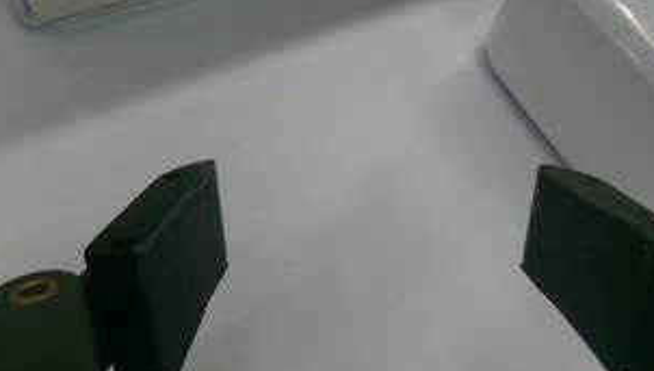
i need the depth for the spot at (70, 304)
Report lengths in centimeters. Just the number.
7
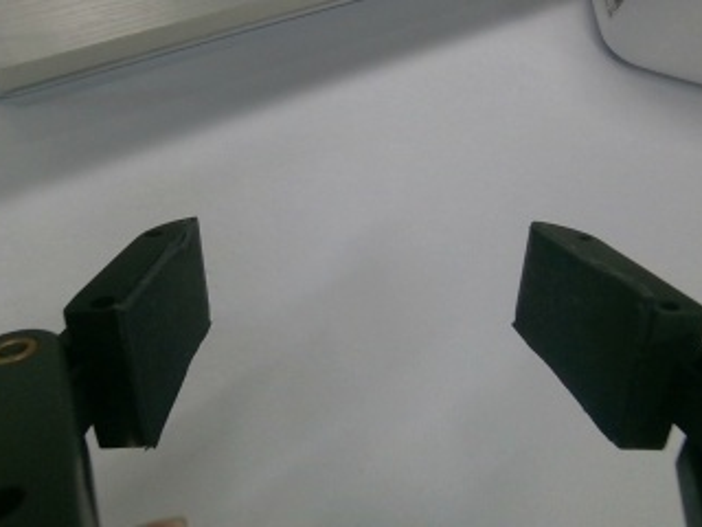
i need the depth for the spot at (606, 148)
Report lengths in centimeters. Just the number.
24
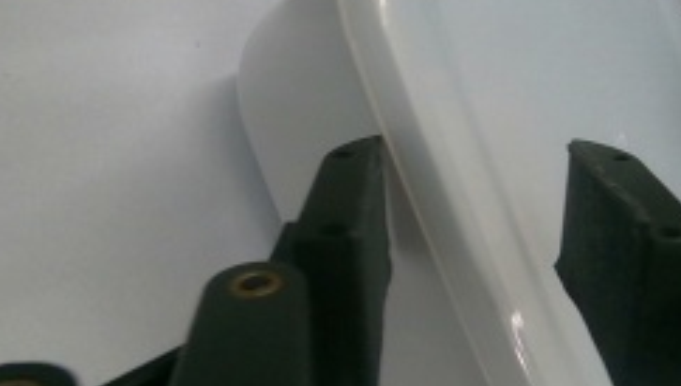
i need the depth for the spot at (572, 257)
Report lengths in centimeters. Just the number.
9
